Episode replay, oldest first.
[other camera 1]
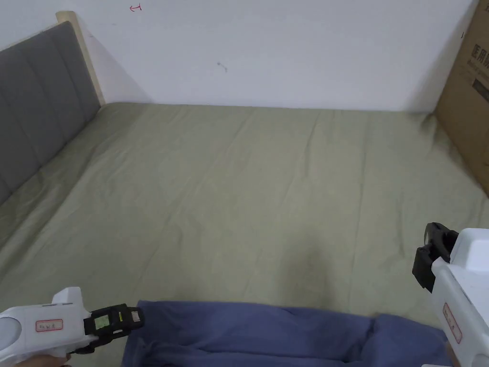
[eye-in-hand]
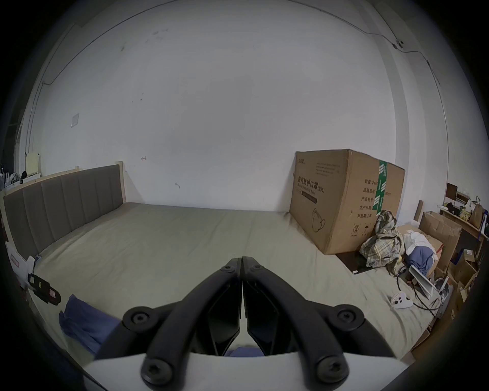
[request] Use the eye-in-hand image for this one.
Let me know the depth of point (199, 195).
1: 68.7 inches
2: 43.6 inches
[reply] 2: 43.6 inches
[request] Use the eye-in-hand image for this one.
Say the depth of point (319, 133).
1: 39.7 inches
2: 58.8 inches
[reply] 1: 39.7 inches
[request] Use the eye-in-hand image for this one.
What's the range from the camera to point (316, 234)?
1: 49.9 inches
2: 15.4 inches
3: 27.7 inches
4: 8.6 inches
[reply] 3: 27.7 inches
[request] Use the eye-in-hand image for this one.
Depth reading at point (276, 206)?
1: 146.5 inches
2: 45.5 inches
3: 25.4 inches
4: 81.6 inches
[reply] 2: 45.5 inches
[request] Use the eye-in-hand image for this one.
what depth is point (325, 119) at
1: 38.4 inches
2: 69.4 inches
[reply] 1: 38.4 inches
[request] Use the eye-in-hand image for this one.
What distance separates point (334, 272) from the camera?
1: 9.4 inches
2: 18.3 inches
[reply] 2: 18.3 inches
